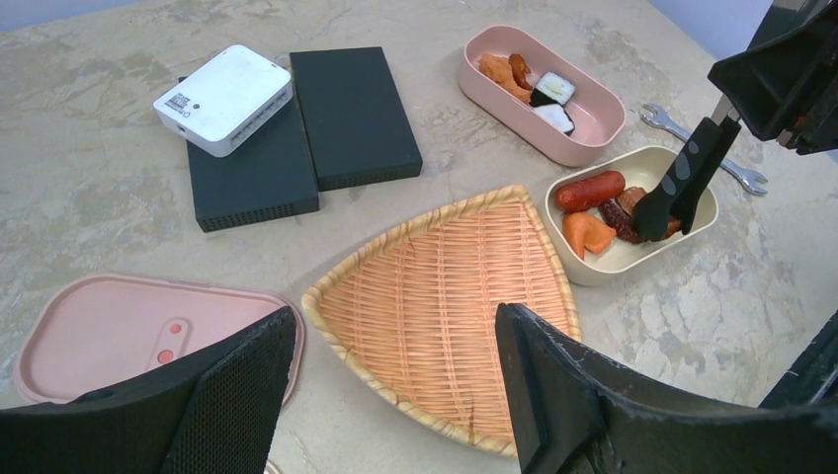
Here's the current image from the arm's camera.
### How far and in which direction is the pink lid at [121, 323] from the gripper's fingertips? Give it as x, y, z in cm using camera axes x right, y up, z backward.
(-21.9, -3.7, -16.5)

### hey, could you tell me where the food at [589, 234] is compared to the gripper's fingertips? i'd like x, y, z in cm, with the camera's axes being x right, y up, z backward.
(16.5, 3.0, -25.7)

